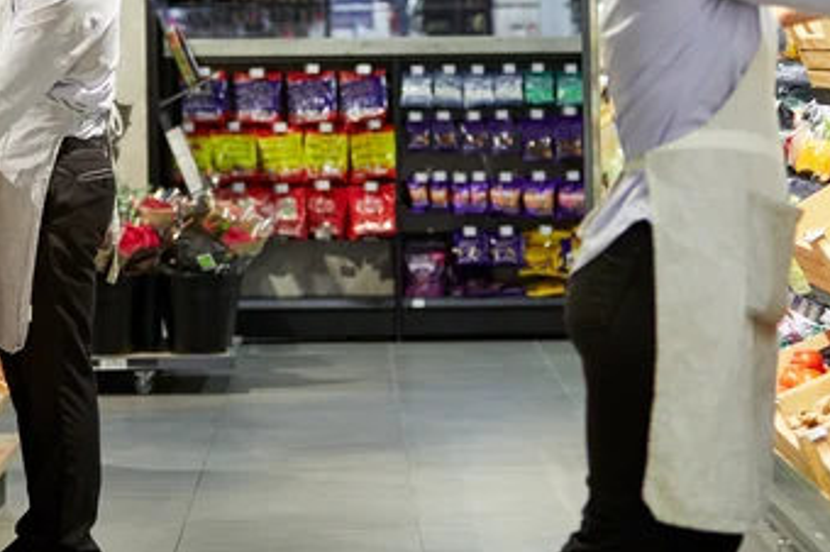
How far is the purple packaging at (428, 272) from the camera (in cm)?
987.5
